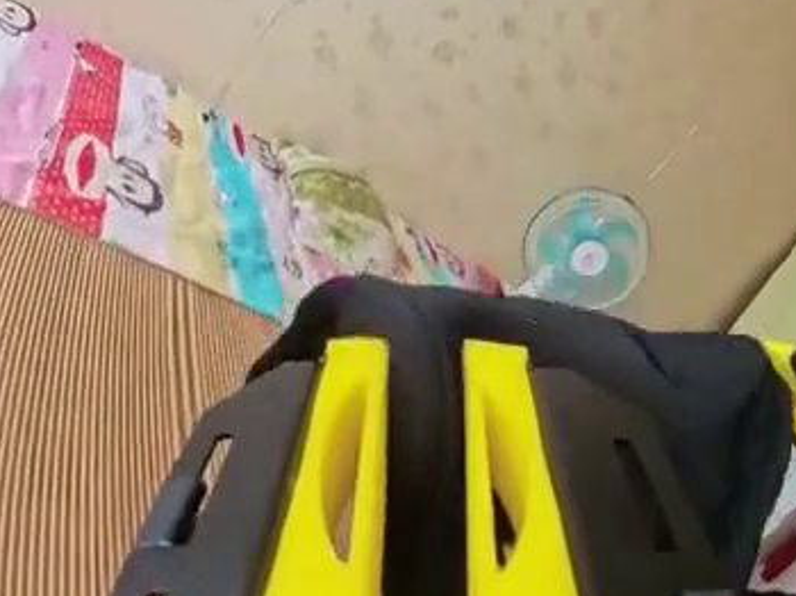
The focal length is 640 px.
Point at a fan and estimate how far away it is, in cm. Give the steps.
Location: (583, 246)
Edge pixels: (527, 236), (646, 258)
Span in the image = √((646 − 527)² + (258 − 236)²) = 121 px
Actual span ≈ 32.8 cm
Distance = focal length × actual span / span in the image = 640 × 32.8 / 121 = 173.5 cm
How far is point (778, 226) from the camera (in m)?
2.349
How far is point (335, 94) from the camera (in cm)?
145.6
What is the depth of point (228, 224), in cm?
103.3
